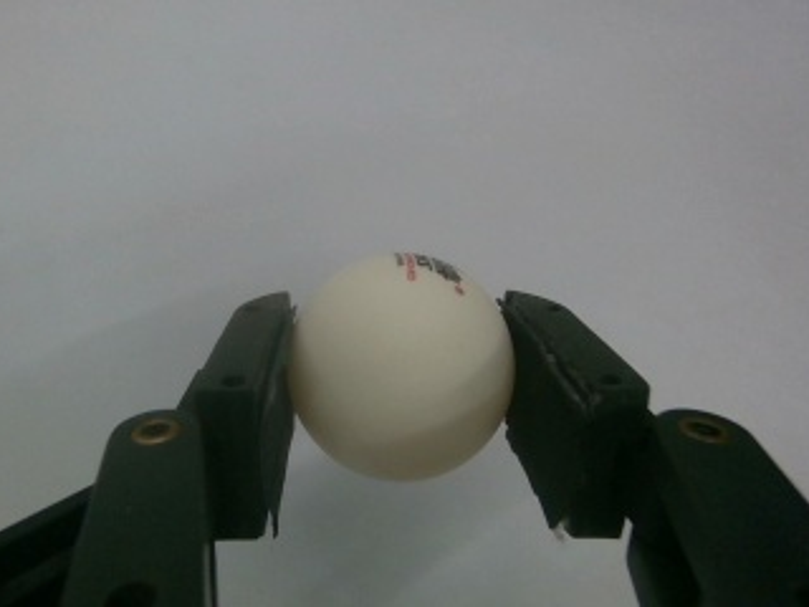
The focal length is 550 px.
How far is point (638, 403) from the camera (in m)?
0.061
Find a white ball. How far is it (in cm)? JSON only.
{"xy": [400, 373], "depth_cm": 7.3}
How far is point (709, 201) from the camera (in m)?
0.239
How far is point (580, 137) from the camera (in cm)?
24.8
